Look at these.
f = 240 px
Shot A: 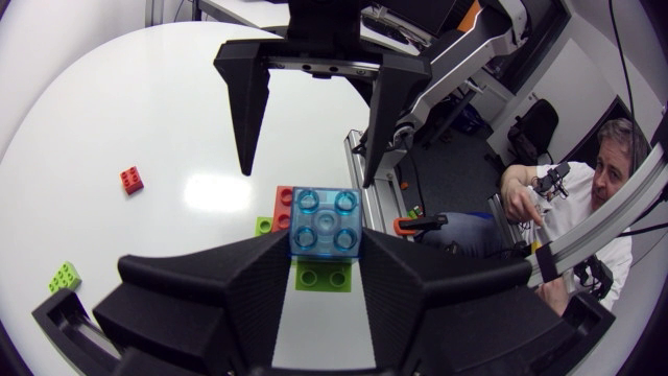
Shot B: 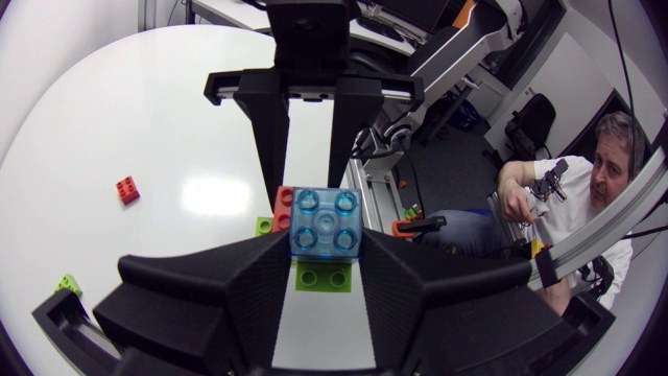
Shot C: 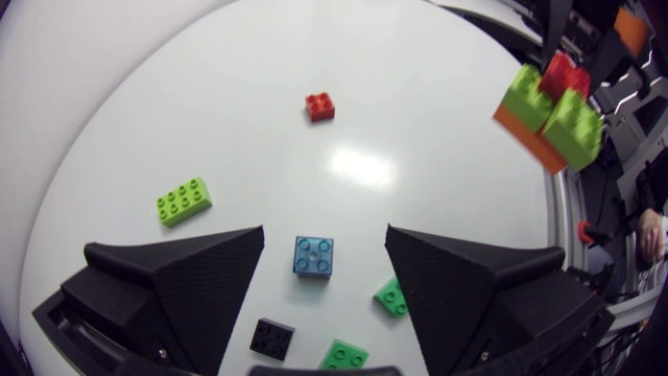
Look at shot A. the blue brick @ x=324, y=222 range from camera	9.8 cm
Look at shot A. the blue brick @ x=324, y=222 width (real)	3.0 cm
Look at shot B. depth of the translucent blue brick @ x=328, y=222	9.9 cm
